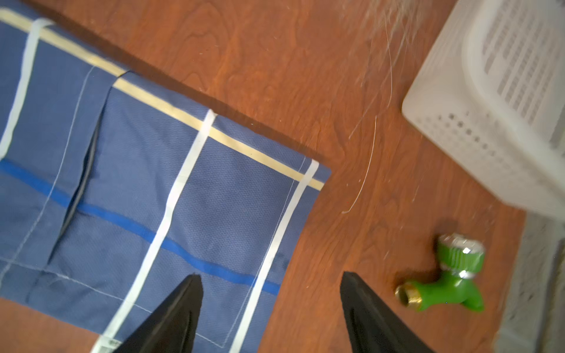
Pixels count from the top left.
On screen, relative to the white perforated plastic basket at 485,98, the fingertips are lower.
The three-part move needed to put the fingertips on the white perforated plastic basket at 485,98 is 15 cm right, 7 cm up and 9 cm forward.
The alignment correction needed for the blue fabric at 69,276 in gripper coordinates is 18 cm left and 6 cm down.
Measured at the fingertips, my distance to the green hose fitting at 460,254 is 23 cm.
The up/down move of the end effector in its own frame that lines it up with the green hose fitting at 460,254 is 8 cm down.
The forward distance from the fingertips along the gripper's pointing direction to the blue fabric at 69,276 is 5 cm.
